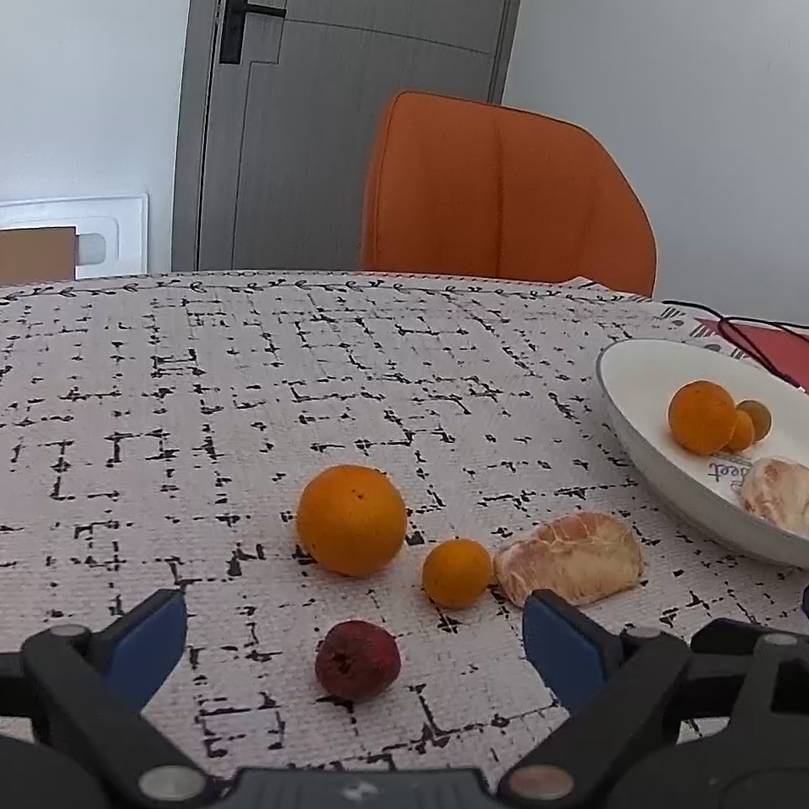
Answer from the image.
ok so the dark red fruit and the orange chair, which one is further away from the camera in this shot the orange chair
